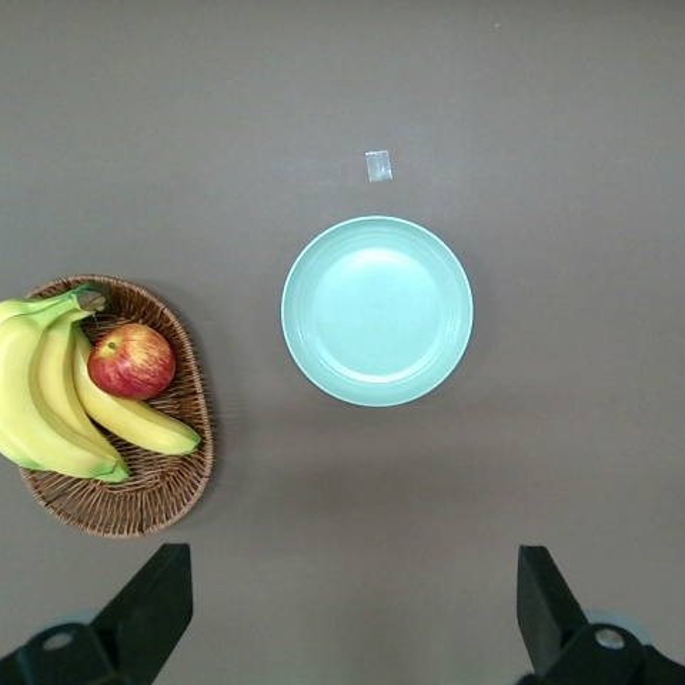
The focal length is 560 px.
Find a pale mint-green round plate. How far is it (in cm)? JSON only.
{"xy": [376, 296], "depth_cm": 58.9}
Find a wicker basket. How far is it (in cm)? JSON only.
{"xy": [163, 488], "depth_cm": 59.8}
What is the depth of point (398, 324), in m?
0.59
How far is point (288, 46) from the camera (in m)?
0.56
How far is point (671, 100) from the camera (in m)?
0.58
